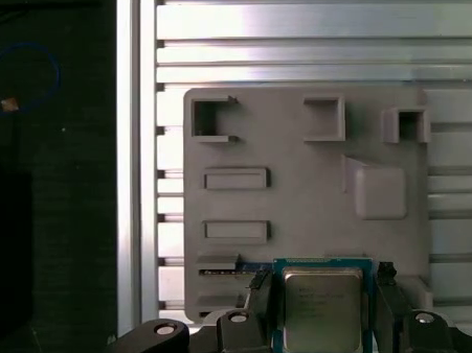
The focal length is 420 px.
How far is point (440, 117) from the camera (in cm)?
38.0
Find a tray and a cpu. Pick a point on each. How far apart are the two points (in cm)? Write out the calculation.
Tray: pixel (299, 153), depth ≈ 37.2 cm
Cpu: pixel (323, 312), depth ≈ 15.7 cm
Difference in the image plane ≈ 4.8 cm
Depth difference = 37.2 - 15.7 = 21.5 cm
Total distance = sqrt(difference in the image plane^2 + depth difference^2) = sqrt(4.8^2 + 21.5^2) = 22.0 cm
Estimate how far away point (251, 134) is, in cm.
37.3
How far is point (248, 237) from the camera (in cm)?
36.0
